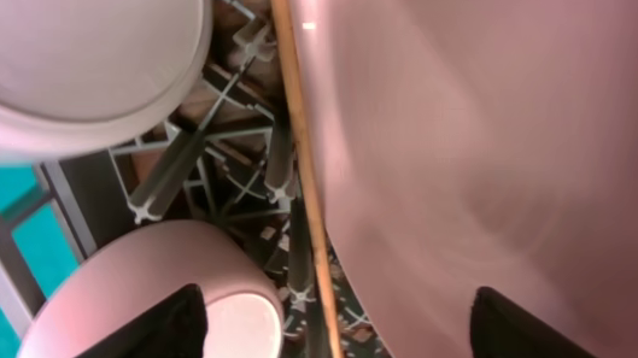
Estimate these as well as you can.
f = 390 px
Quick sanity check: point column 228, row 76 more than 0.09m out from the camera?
Yes.
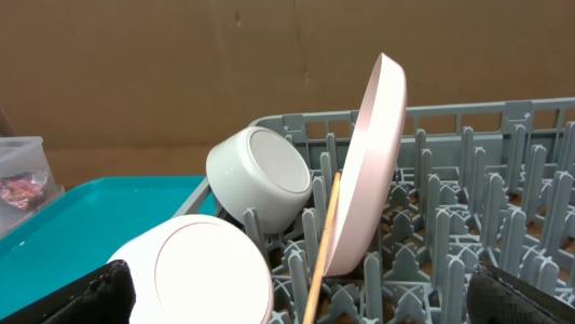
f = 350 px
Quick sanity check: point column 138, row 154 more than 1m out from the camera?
No.
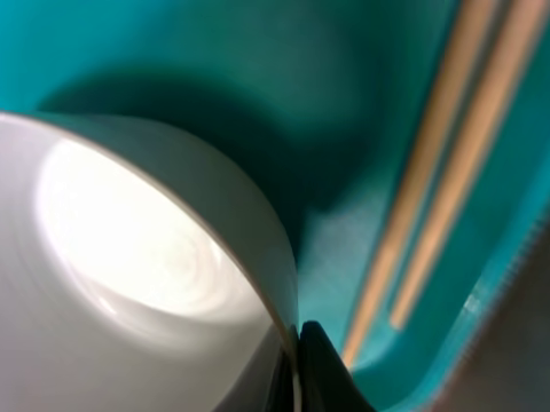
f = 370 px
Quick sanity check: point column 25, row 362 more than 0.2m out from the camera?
No.
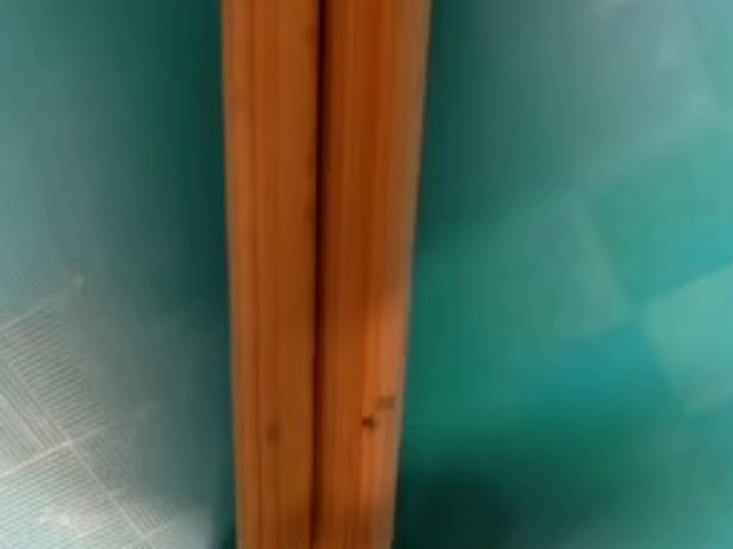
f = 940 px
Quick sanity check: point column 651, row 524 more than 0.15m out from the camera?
No.
